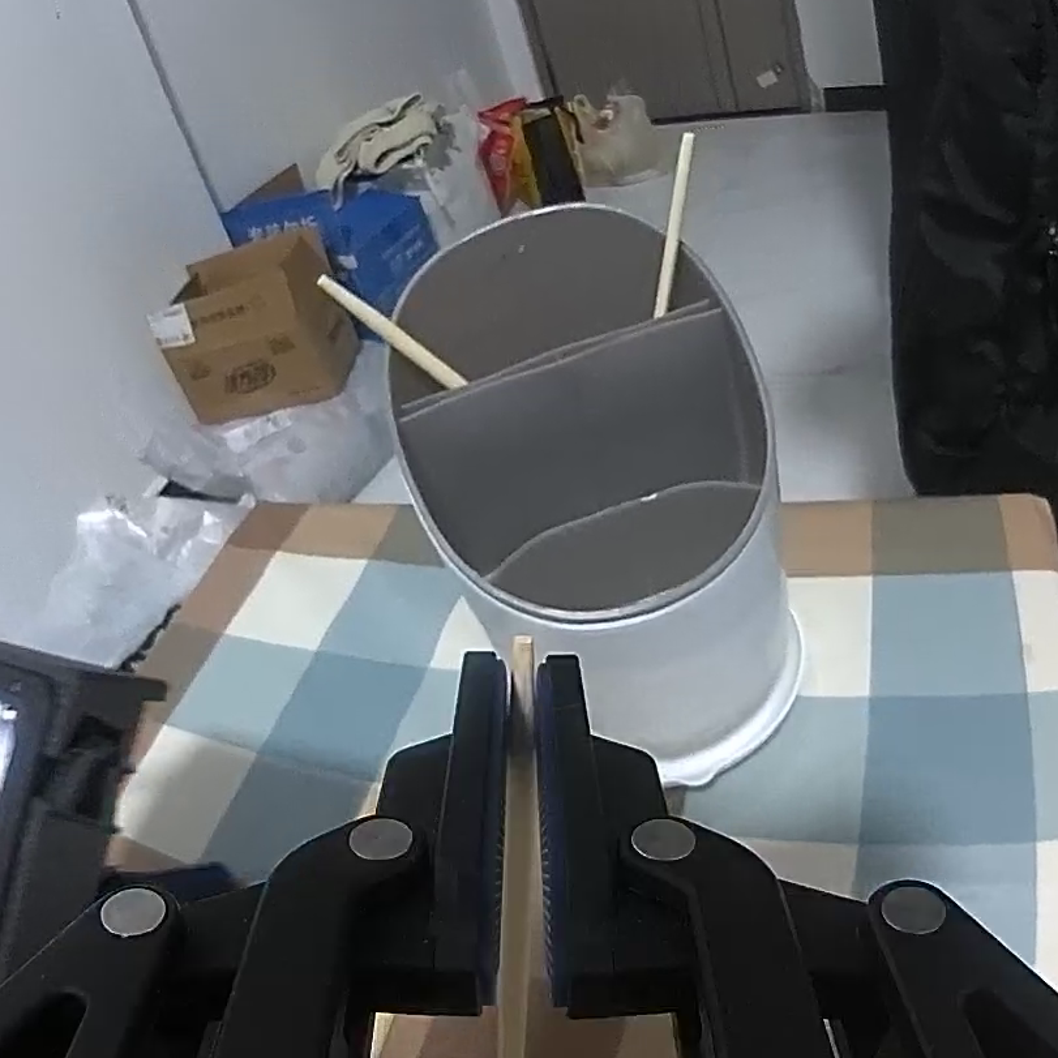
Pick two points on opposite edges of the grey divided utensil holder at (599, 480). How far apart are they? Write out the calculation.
Actual size ≈ 20.2 cm
Opposite edges: (518, 215), (691, 785)
Size in pixels = √((691 - 518)² + (785 - 215)²) = 596 px
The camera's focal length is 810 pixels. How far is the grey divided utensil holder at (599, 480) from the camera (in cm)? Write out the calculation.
Distance from the camera = focal length · actual size / size in pixels = 810 · 20.2 / 596 = 27.5 cm
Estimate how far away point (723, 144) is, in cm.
206.1
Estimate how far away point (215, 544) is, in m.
1.116
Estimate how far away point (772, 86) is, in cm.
216.7
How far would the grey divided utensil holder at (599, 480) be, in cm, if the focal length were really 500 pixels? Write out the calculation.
Distance from the camera = focal length · actual size / size in pixels = 500 · 20.2 / 596 = 16.9 cm
